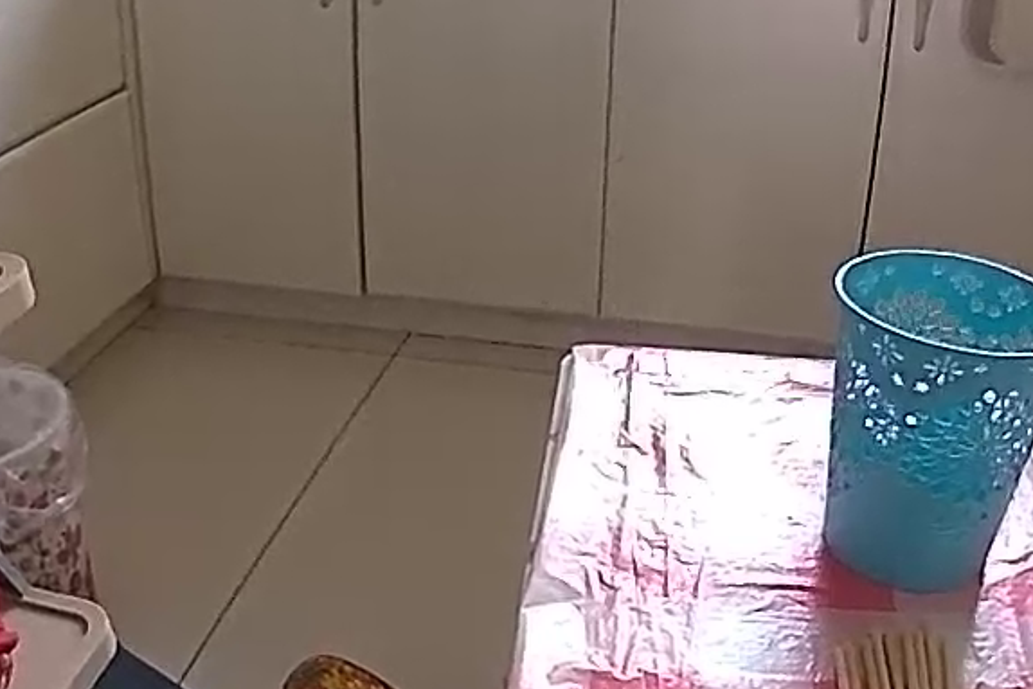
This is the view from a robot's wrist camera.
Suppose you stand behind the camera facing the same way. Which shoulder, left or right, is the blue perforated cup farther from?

Left.

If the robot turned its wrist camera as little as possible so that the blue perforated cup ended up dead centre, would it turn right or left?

Right.

